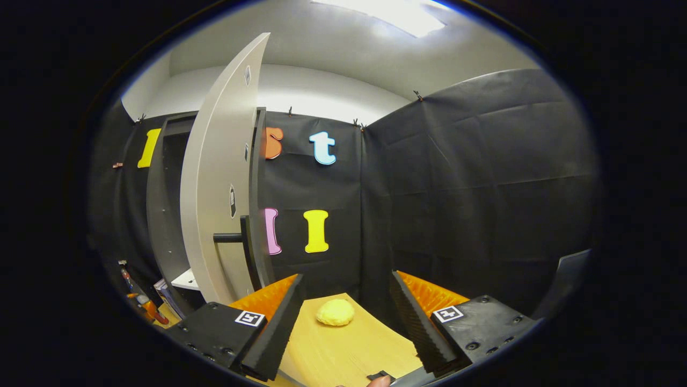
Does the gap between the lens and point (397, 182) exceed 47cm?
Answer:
Yep.
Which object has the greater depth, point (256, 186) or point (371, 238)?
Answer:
point (371, 238)
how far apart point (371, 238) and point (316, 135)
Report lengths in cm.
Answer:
75.6
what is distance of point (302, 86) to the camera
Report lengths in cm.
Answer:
105.8
